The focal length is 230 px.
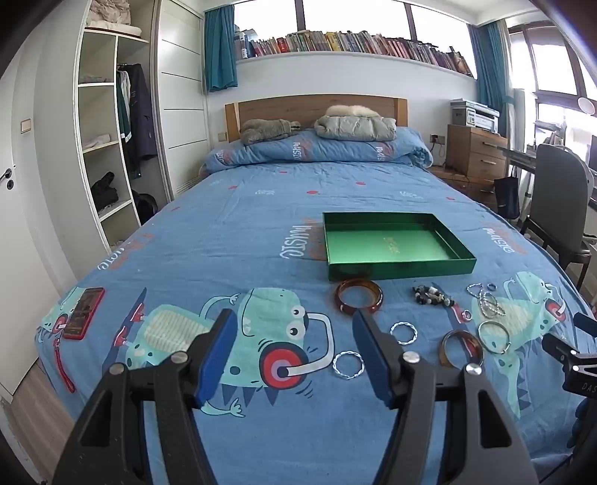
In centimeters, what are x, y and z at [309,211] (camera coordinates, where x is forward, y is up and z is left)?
(65.3, 11.5, -3.9)

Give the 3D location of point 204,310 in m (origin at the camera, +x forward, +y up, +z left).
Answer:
(0.346, -0.097, 0.150)

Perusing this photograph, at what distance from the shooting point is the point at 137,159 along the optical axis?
1.104 m

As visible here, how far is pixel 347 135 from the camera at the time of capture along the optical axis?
1304mm

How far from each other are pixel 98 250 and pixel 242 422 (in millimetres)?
1092

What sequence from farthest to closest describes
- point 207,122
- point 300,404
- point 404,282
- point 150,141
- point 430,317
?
1. point 207,122
2. point 150,141
3. point 404,282
4. point 430,317
5. point 300,404

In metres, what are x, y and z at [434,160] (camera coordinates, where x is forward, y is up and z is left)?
(1.736, 0.848, -1.296)

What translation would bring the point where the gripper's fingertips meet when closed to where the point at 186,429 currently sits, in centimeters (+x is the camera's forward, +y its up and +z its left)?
(-8.8, -1.3, 2.9)

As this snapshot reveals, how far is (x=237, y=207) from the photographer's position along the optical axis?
2.414 feet

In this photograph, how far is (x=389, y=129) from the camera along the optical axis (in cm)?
126.2

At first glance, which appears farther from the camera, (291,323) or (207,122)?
(207,122)

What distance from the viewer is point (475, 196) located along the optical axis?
4.800ft

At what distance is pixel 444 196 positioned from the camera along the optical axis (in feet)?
2.549

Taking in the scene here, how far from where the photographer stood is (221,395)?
8.83 inches

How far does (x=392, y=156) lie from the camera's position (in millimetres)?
1326

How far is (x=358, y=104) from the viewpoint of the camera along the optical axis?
1560 millimetres

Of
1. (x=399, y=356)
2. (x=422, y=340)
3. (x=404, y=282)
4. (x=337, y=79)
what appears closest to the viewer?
(x=399, y=356)

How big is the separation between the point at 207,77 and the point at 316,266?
6.905ft

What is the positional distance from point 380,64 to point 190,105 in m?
1.647

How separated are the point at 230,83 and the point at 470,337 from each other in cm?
214.9

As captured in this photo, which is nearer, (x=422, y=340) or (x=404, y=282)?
(x=422, y=340)

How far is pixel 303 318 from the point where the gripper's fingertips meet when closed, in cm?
20.2

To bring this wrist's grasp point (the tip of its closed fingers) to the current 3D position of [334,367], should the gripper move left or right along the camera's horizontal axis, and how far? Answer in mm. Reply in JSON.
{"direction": "right", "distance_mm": 47}

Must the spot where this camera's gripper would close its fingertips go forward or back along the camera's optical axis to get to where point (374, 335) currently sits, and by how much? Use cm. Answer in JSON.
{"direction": "back", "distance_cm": 4.1}

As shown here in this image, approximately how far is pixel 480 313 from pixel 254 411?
0.365m

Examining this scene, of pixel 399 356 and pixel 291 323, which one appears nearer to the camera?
pixel 399 356

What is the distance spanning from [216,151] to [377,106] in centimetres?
133.3
